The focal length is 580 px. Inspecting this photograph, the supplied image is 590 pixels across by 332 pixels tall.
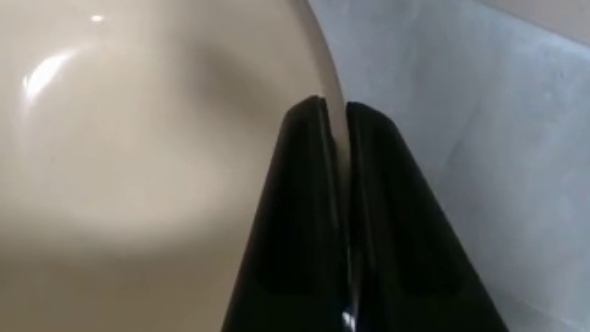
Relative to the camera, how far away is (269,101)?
16.2 centimetres

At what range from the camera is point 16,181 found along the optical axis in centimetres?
18.5

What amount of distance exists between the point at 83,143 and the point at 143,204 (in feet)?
0.09

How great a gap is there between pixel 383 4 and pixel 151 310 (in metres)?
0.50

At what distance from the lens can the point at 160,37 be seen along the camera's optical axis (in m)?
0.17

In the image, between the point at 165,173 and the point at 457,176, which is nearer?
the point at 165,173

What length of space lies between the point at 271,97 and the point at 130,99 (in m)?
0.05

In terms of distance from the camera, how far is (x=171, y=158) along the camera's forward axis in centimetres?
18.1

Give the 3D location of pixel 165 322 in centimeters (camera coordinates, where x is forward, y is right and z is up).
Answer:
(17.7, -3.9, -4.7)

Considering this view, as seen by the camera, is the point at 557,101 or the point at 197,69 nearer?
the point at 197,69

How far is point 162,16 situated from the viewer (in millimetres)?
168

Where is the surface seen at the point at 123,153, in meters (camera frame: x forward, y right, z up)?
(0.184, -0.055, 0.004)

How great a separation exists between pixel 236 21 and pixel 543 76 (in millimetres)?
513

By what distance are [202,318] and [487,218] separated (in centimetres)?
49.2

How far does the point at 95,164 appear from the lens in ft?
0.61

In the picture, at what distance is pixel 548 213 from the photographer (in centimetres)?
59.7

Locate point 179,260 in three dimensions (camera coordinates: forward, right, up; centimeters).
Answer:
(18.2, -3.6, -2.9)

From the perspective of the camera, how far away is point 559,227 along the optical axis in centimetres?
59.6

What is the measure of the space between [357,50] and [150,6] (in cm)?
47.5

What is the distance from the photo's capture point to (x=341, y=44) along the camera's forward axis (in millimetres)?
627

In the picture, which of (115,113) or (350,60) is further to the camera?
(350,60)
